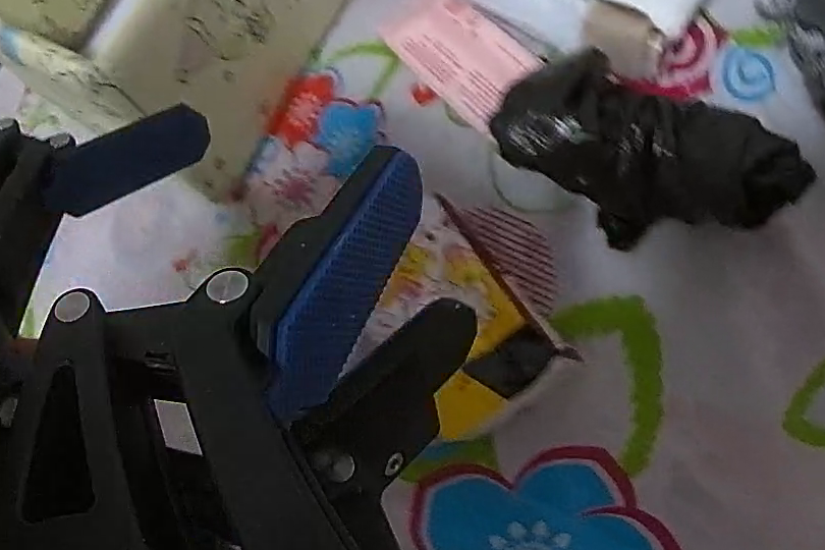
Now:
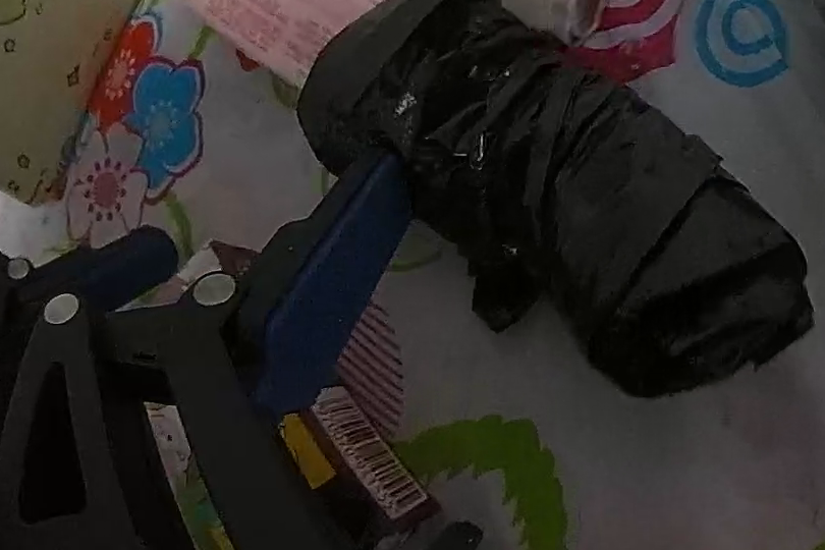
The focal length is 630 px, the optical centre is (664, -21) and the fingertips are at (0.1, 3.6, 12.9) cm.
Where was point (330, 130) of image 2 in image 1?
[516, 136]
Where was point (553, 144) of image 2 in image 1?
[672, 123]
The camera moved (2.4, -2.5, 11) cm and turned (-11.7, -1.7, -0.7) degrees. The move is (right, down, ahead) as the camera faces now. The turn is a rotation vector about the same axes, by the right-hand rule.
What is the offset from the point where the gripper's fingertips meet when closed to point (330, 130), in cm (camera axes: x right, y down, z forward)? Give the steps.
Match in image 1: (516, 136)
Lens distortion: too large to triangulate
Depth ~ 11.0 cm
Right of the camera ~ -6.6 cm
Down from the camera ~ 3.0 cm
From the fingertips = (right, down, depth) - fingertips = (-6.6, 3.0, 11.0) - (0.1, 3.6, 12.9) = (-6.7, -0.6, -1.9) cm
Between the fingers? no
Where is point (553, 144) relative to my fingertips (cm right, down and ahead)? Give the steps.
Match in image 1: (672, 123)
Lens distortion: small
Without the rotation = (672, 123) rotated by (11.7, 1.7, 0.7) degrees = (689, -8)
Shift in y = -8 - 144 = -152 px
Pixels from centre = -8 - (-21) = 13 px
Depth = (focal length * move down - pixels from centre * move ahead) / shift = (630 * (-2.5) - 13 * 11) / (-152) = (-1575 - 143) / (-152) = -1718 / (-152) = 11.3 cm
Right of the camera ~ -2.1 cm
Down from the camera ~ 3.1 cm
From the fingertips = (right, down, depth) - fingertips = (-2.1, 3.1, 11.3) - (0.1, 3.6, 12.9) = (-2.2, -0.5, -1.6) cm
Between the fingers? maybe
